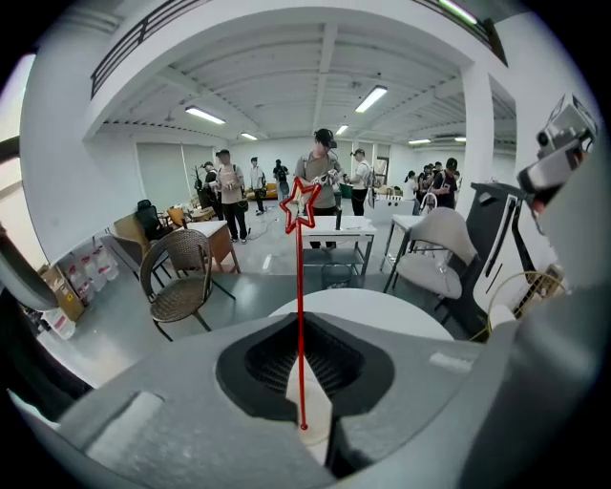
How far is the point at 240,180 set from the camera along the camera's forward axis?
7.549 ft

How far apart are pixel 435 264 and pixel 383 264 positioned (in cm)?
113.8

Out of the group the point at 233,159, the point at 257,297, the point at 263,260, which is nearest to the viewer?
the point at 257,297

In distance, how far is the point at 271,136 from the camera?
198.31 inches

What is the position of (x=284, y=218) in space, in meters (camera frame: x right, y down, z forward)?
(-0.499, -0.660, 3.911)

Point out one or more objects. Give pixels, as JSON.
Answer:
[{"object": "star stick", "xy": [301, 306]}]

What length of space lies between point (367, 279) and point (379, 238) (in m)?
1.717

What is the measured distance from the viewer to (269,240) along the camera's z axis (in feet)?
9.243

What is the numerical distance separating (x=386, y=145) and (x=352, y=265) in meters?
6.367

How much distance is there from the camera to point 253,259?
225.0 cm

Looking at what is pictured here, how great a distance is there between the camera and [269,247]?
2.548m

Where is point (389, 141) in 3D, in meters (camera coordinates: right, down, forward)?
(3.749, -4.341, 4.930)

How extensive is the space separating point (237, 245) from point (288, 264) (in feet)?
4.023

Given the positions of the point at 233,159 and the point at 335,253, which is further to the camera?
the point at 233,159

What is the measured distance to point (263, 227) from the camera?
3.408 meters

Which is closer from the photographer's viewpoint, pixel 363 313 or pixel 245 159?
pixel 363 313

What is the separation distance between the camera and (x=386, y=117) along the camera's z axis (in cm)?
305.1

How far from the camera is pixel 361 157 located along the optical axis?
2692mm
